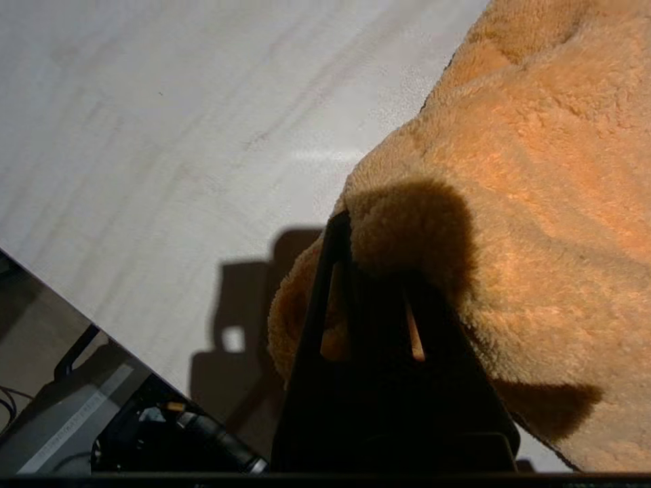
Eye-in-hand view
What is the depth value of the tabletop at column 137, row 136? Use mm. 170 millimetres
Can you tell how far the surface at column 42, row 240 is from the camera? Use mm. 171 millimetres
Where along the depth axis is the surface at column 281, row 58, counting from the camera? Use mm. 168 millimetres
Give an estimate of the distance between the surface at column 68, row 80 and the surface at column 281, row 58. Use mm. 83 millimetres
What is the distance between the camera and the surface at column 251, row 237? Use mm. 167 millimetres
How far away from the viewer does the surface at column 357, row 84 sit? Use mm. 167 millimetres
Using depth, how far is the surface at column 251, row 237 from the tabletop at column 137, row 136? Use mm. 59 millimetres
